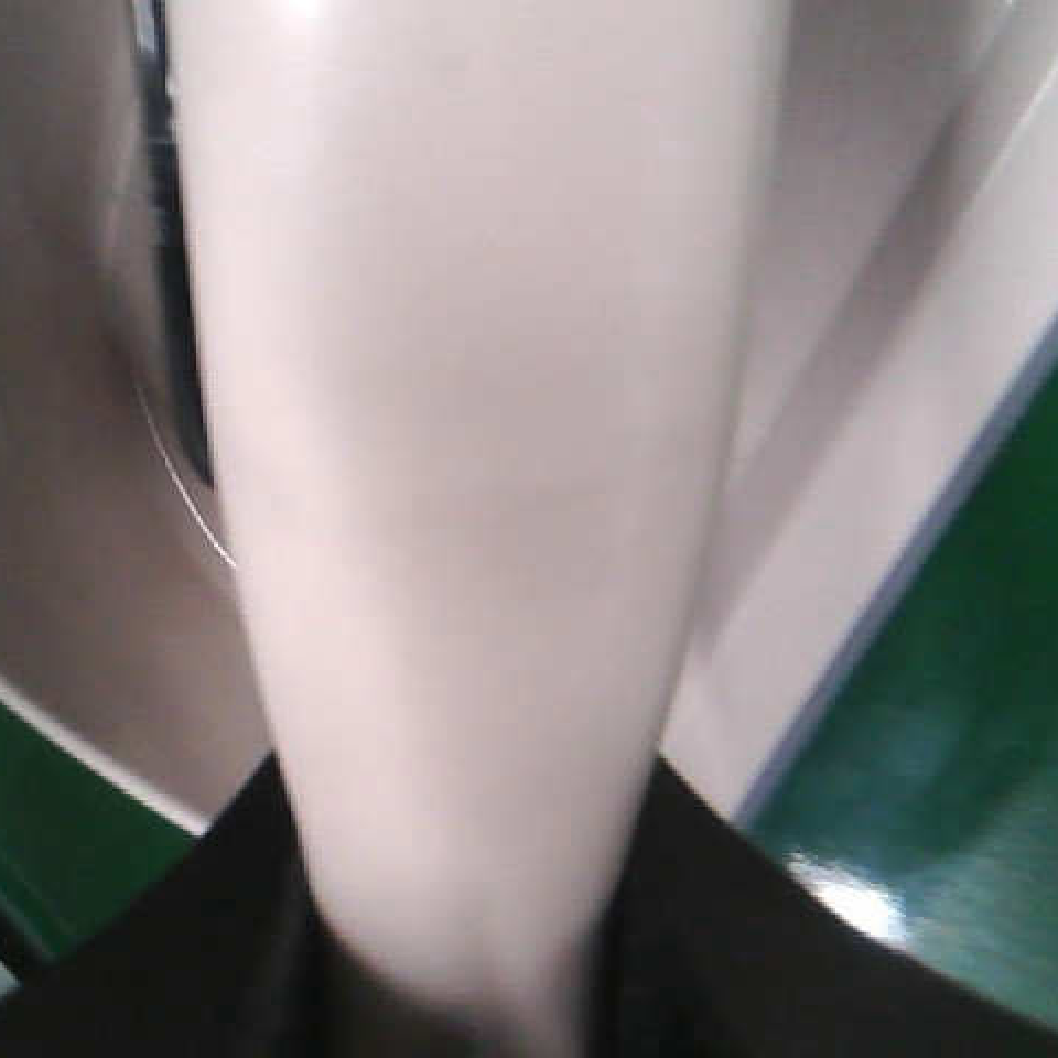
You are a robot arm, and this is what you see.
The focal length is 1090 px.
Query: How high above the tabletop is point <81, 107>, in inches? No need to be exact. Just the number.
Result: 1
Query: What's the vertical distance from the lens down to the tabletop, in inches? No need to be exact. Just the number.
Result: 7
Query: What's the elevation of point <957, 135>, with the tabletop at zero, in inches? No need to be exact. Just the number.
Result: 0
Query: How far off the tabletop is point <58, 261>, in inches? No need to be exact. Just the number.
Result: 1
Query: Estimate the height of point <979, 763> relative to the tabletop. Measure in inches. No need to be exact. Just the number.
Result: 0
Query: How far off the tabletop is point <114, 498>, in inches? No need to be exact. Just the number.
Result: 1
